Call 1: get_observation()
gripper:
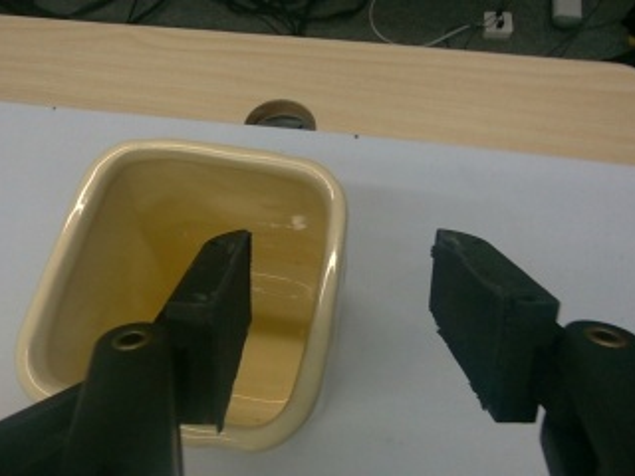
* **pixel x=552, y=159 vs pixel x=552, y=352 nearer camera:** pixel x=552, y=352
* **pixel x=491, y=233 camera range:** 225 mm
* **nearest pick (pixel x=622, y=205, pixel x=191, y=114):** pixel x=622, y=205
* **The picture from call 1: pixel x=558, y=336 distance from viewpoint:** 73 mm
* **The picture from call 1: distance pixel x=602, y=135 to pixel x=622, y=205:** 63 mm
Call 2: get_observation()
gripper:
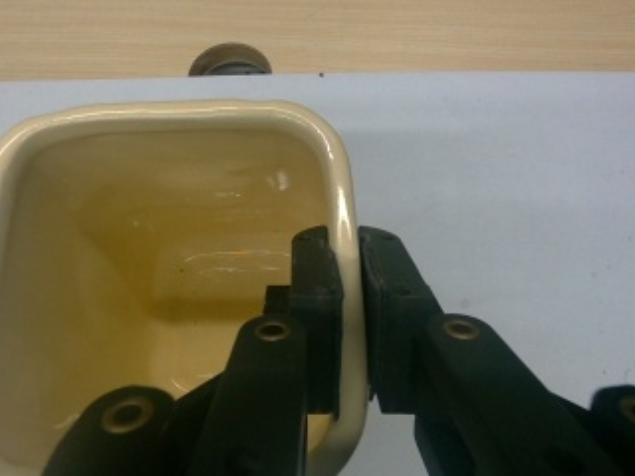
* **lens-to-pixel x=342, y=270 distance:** 90 mm
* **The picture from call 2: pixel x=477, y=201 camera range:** 208 mm
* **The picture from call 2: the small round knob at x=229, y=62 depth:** 255 mm
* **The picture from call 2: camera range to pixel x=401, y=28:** 259 mm
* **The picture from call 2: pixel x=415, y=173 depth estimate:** 212 mm
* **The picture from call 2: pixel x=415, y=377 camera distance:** 75 mm
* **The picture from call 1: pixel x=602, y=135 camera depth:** 267 mm
